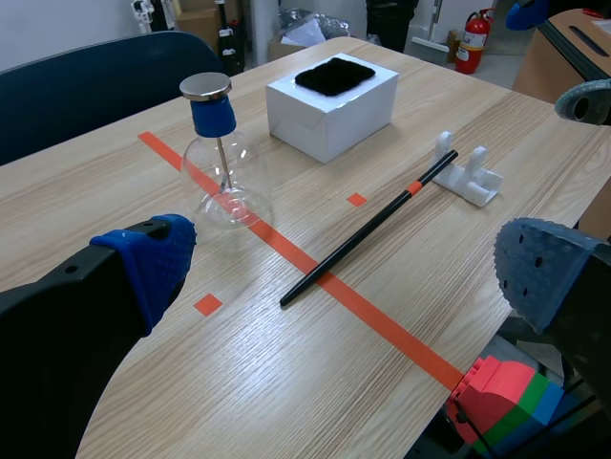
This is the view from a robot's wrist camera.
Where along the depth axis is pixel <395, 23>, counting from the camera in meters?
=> 2.40 m
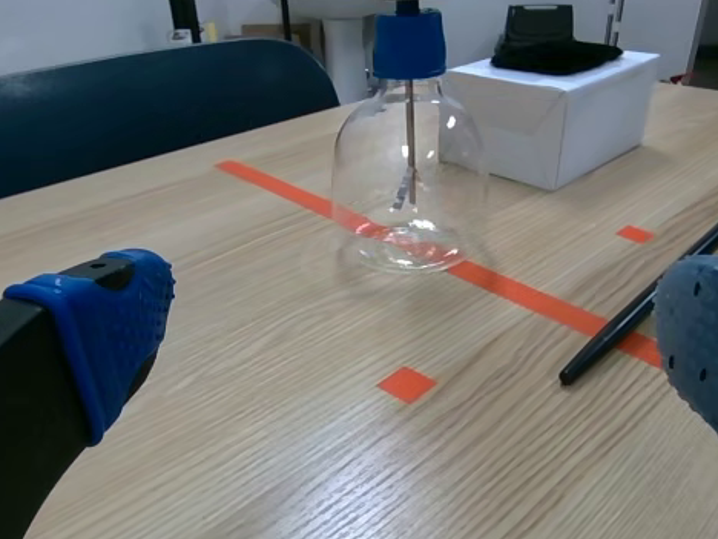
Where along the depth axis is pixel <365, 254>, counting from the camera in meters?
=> 0.35 m
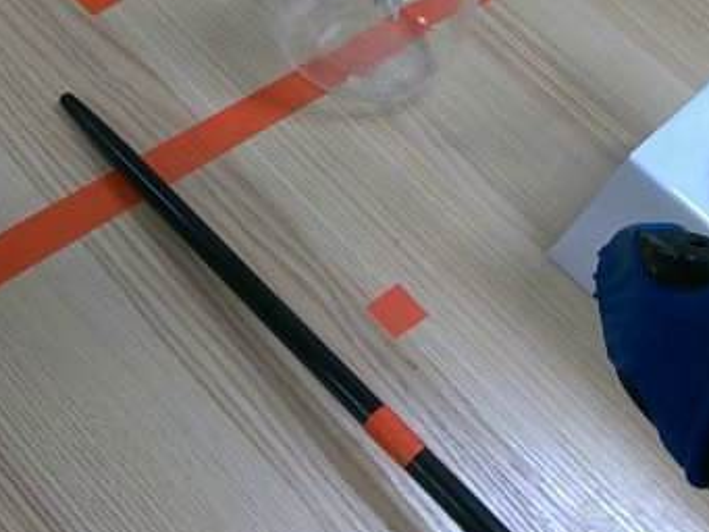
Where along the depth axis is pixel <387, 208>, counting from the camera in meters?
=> 0.37 m
